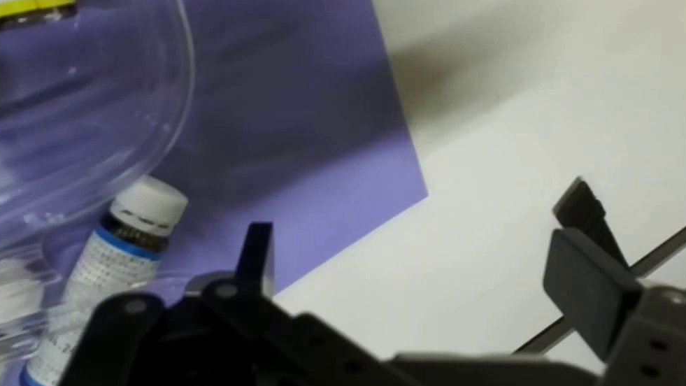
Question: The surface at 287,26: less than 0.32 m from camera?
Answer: yes

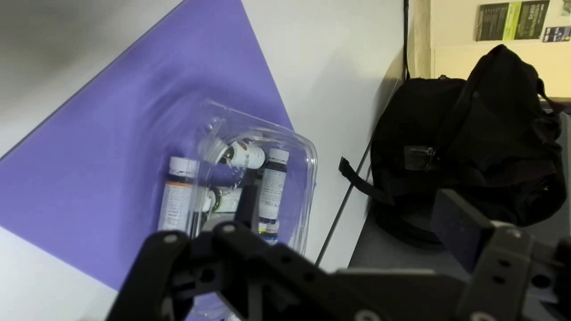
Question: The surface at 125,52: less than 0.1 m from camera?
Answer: no

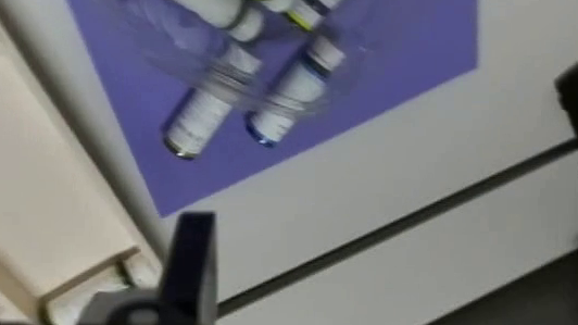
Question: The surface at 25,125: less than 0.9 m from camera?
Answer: yes

